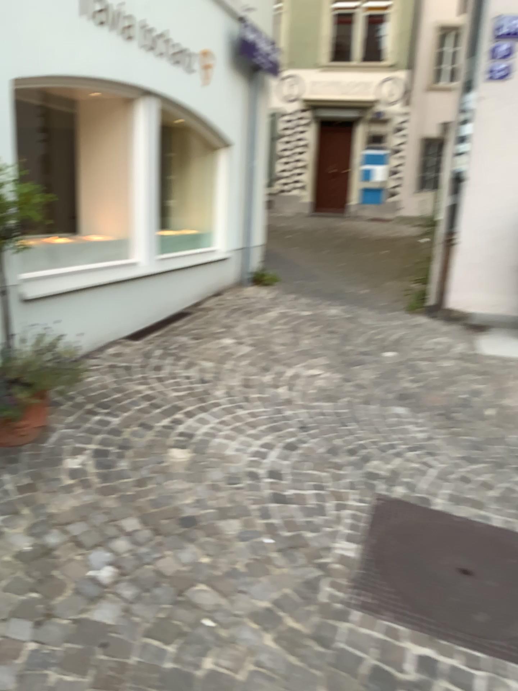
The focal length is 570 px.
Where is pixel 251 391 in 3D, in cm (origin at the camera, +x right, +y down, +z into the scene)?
(-6, 31, 372)

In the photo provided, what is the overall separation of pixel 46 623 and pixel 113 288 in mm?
2847

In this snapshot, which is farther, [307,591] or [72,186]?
[72,186]

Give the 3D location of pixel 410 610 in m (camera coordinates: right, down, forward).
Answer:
(0.53, 0.95, 2.02)

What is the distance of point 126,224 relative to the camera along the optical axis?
4.68m

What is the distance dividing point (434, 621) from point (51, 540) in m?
1.42

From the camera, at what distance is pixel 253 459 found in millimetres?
2900

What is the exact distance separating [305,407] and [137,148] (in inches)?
99.0

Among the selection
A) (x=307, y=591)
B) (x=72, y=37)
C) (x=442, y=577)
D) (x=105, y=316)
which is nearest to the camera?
(x=307, y=591)

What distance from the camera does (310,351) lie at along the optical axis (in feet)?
14.9

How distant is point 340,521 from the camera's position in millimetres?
2482

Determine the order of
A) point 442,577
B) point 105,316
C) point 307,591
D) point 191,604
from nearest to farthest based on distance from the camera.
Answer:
point 191,604 → point 307,591 → point 442,577 → point 105,316

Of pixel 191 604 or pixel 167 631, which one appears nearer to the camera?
pixel 167 631

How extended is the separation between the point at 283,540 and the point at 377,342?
283cm

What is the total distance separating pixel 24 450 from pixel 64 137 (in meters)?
2.71

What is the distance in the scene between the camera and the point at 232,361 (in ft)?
13.7

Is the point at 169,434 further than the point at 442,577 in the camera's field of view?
Yes

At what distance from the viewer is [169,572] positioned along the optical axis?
81.3 inches

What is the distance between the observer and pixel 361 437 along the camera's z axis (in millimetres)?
3262

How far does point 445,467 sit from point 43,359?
2145 millimetres

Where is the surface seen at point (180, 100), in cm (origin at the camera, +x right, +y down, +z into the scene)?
(-67, -204, 477)

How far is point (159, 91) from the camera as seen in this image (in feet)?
14.5

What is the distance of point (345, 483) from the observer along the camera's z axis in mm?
2781
